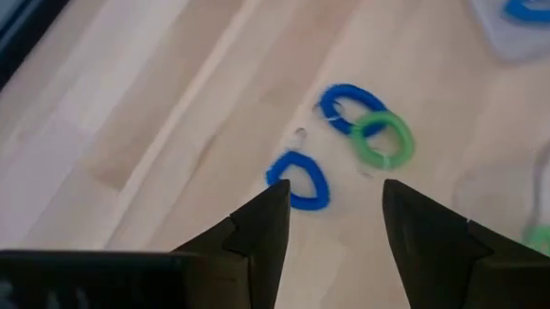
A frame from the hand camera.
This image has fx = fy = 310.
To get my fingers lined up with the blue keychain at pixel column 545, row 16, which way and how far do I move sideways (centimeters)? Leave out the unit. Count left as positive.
-20.9
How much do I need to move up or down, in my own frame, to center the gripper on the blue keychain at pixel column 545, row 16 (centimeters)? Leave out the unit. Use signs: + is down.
-6.9
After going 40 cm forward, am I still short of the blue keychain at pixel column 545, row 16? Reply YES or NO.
NO
